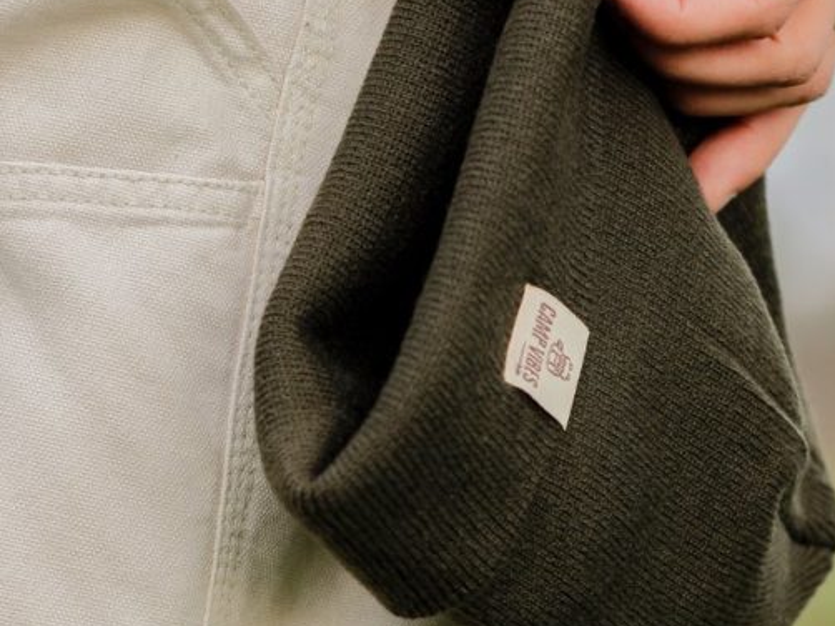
Camera-to-knit hat range (cm)? -> roughly 75.5 centimetres
Using depth, how far is the knit hat seen at 548,310 from the white label tag seen at 548,352 (cm)? -> roughly 1.1 centimetres
Depth to the white label tag seen at 548,352, please. Use cm. -> roughly 75.3 centimetres
How far is the spot at pixel 686,9 from where the picture was taken (cm)? -> roughly 79.6 centimetres
How far is the spot at pixel 576,513 to the spot at pixel 298,581 (cm)? -> roughly 8.8 centimetres
What's the distance to the spot at pixel 576,513 from the camera position (cm)? -> roughly 76.3 centimetres
Distance of the spot at pixel 686,9 relative to the spot at pixel 160,521 (cm)? -> roughly 20.2 centimetres
Is the spot at pixel 298,581 nearer than 200 centimetres to the camera or not? -> yes
